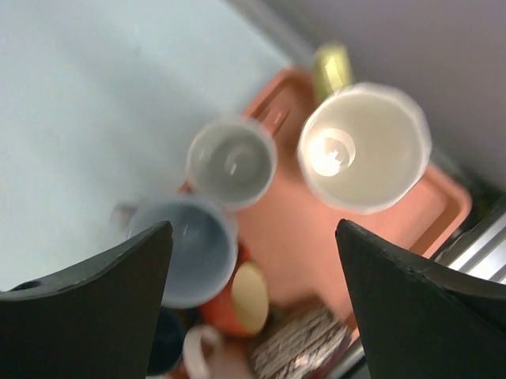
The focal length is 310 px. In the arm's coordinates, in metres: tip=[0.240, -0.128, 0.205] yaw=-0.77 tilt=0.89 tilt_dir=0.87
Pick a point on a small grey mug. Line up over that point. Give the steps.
Small grey mug: at (232, 161)
Spot straight below the gripper: (271, 207)
Gap right in the image ~ -0.035 m
Gap up in the image ~ 0.044 m
Image right, in the arm's axes = (cos(yaw), sin(yaw)) = (cos(-0.77), sin(-0.77)) = (0.718, -0.696)
Image up, in the arm's axes = (-sin(yaw), cos(yaw)) = (0.696, 0.718)
Move = gap right * image right + gap up * image up = -0.035 * (0.718, -0.696) + 0.044 * (0.696, 0.718) = (0.005, 0.056) m
New position = tip + move = (0.240, -0.128) + (0.005, 0.056) = (0.245, -0.072) m
Length of the move = sqrt(0.005**2 + 0.056**2) = 0.056 m
Lined up already (within 0.02 m)? 0.056 >= 0.02, so no
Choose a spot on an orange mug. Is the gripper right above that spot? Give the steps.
Orange mug: at (237, 304)
Spot straight below the gripper: (271, 207)
Gap right in the image ~ -0.028 m
Gap up in the image ~ -0.083 m
Image right, in the arm's axes = (cos(yaw), sin(yaw)) = (cos(-0.77), sin(-0.77)) = (0.718, -0.696)
Image up, in the arm's axes = (-sin(yaw), cos(yaw)) = (0.696, 0.718)
Move = gap right * image right + gap up * image up = -0.028 * (0.718, -0.696) + (-0.083) * (0.696, 0.718) = (-0.078, -0.040) m
New position = tip + move = (0.240, -0.128) + (-0.078, -0.040) = (0.162, -0.168) m
Length of the move = sqrt((-0.078)**2 + (-0.040)**2) = 0.088 m
Lined up (within 0.02 m)? 0.088 >= 0.02, so no
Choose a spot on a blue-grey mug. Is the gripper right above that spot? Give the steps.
Blue-grey mug: at (185, 249)
Spot straight below the gripper: (271, 207)
Gap right in the image ~ -0.070 m
Gap up in the image ~ -0.031 m
Image right, in the arm's axes = (cos(yaw), sin(yaw)) = (cos(-0.77), sin(-0.77)) = (0.718, -0.696)
Image up, in the arm's axes = (-sin(yaw), cos(yaw)) = (0.696, 0.718)
Move = gap right * image right + gap up * image up = -0.070 * (0.718, -0.696) + (-0.031) * (0.696, 0.718) = (-0.072, 0.026) m
New position = tip + move = (0.240, -0.128) + (-0.072, 0.026) = (0.168, -0.102) m
Length of the move = sqrt((-0.072)**2 + 0.026**2) = 0.077 m
Lined up (within 0.02 m)? 0.077 >= 0.02, so no
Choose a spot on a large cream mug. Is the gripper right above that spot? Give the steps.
Large cream mug: at (364, 146)
Spot straight below the gripper: (271, 207)
Gap right in the image ~ 0.082 m
Gap up in the image ~ 0.055 m
Image right, in the arm's axes = (cos(yaw), sin(yaw)) = (cos(-0.77), sin(-0.77)) = (0.718, -0.696)
Image up, in the arm's axes = (-sin(yaw), cos(yaw)) = (0.696, 0.718)
Move = gap right * image right + gap up * image up = 0.082 * (0.718, -0.696) + 0.055 * (0.696, 0.718) = (0.097, -0.018) m
New position = tip + move = (0.240, -0.128) + (0.097, -0.018) = (0.337, -0.146) m
Length of the move = sqrt(0.097**2 + (-0.018)**2) = 0.099 m
Lined up (within 0.02 m)? 0.099 >= 0.02, so no
